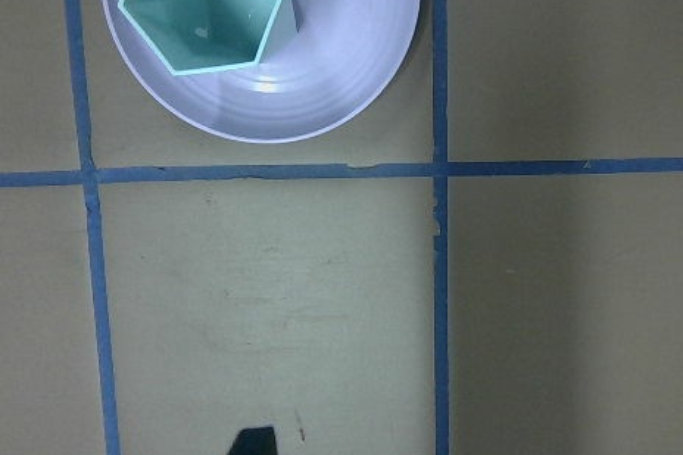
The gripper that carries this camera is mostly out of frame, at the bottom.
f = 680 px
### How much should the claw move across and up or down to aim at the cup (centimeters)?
left by 16.1 cm; up by 15.0 cm

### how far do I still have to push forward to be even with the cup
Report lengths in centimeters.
about 30.6 cm

